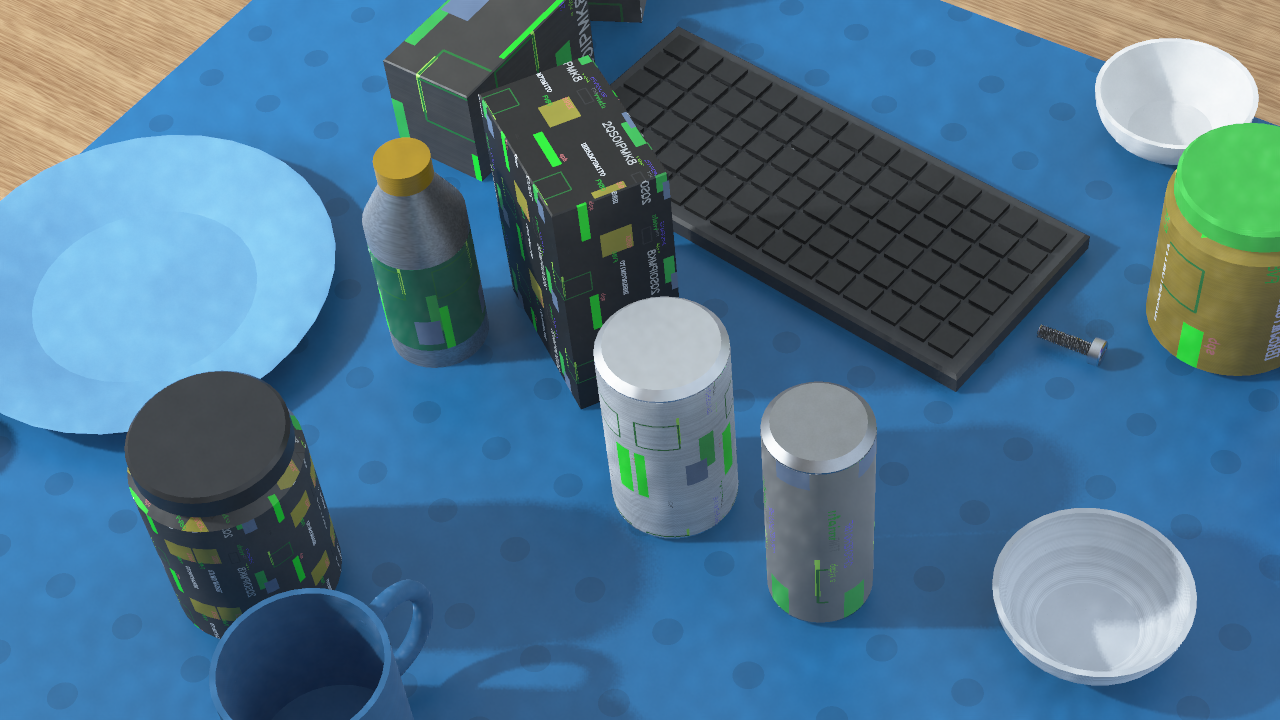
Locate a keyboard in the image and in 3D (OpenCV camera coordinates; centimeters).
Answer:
(842, 210), at (11.6, -8.6, 120.2)

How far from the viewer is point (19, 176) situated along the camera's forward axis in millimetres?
2221

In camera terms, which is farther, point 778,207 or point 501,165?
point 778,207

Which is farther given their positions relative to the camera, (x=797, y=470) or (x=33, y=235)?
(x=33, y=235)

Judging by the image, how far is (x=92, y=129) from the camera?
2.259 metres

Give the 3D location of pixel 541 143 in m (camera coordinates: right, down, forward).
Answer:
(-0.050, -0.109, 1.054)

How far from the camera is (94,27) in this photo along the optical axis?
2.366m

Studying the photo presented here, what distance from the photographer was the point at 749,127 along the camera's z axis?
1246mm

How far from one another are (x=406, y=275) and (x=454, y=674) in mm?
214

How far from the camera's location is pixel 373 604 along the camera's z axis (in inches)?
38.56

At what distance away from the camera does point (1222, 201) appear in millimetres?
1052

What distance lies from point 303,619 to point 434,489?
14.4cm

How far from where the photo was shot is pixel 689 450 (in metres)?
1.022

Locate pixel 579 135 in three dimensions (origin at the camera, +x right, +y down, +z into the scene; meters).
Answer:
(-0.030, -0.113, 1.056)

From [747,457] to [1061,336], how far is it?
18.4 cm

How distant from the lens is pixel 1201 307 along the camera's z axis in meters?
1.087

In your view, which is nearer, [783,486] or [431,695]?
[783,486]

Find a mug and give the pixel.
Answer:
[318,657]

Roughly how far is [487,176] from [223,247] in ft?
0.531
